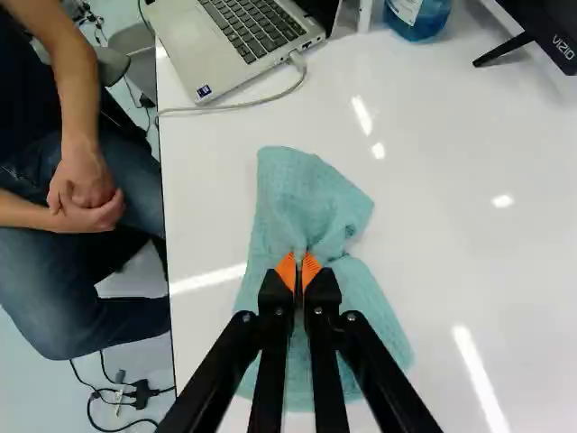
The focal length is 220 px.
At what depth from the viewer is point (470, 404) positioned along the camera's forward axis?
0.171 metres

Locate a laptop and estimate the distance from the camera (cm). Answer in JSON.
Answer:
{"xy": [242, 41], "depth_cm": 32.9}

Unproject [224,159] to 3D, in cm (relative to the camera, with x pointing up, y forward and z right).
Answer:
(8.6, 28.0, -9.5)

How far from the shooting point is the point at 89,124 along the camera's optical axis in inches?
16.23

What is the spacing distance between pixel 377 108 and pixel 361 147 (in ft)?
0.208

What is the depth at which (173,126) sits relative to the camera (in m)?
0.308

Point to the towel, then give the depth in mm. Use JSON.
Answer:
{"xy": [310, 199], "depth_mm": 197}

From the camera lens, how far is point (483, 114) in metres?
0.257

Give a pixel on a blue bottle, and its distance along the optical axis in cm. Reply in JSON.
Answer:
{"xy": [416, 16], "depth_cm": 27.6}

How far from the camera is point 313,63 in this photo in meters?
0.315

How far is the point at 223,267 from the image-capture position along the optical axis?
9.27 inches

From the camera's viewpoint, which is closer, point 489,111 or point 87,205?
point 489,111

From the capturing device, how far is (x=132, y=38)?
1162mm

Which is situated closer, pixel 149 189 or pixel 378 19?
pixel 378 19

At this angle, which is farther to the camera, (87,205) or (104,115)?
(104,115)

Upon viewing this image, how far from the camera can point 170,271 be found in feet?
0.793

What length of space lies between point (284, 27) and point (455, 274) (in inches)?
16.18

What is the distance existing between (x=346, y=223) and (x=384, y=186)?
0.077 metres

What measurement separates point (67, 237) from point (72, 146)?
0.228 metres

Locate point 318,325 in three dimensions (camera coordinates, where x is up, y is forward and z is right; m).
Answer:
(-0.055, 0.119, 0.012)
